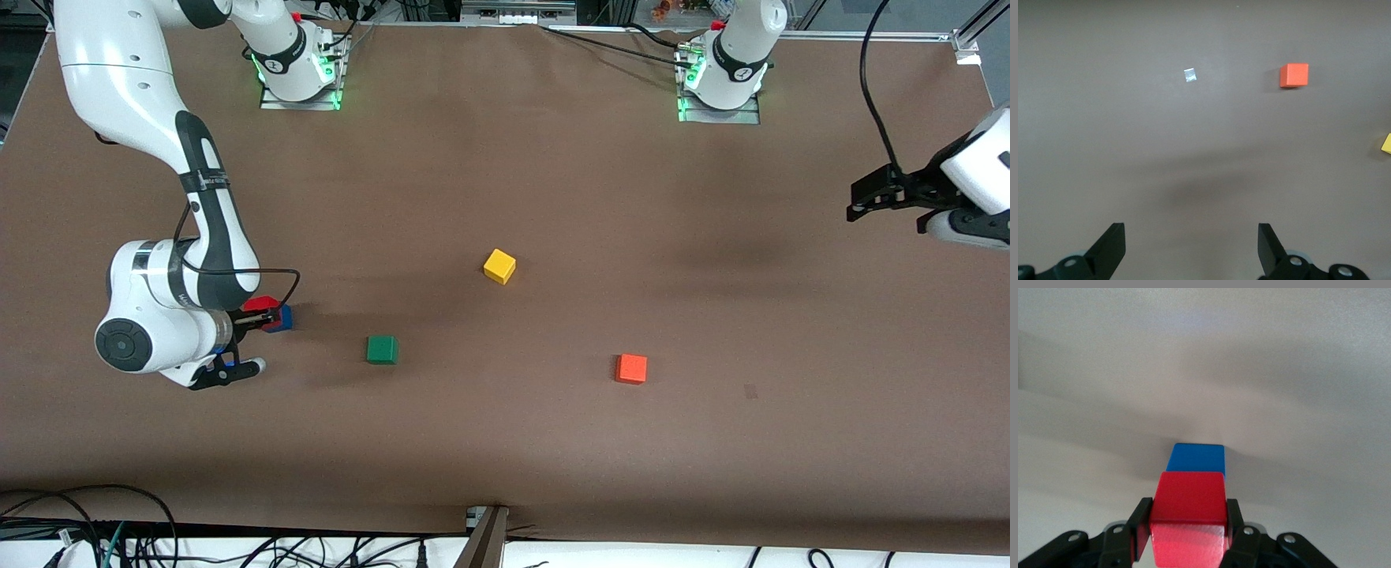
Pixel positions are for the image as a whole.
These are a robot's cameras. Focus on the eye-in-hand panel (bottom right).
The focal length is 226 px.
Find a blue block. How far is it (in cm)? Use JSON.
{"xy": [1195, 457], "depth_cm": 20.4}
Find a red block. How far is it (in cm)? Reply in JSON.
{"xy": [1188, 513], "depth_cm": 14.3}
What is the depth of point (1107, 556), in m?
0.091
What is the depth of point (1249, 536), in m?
0.110
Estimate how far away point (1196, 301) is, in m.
0.169
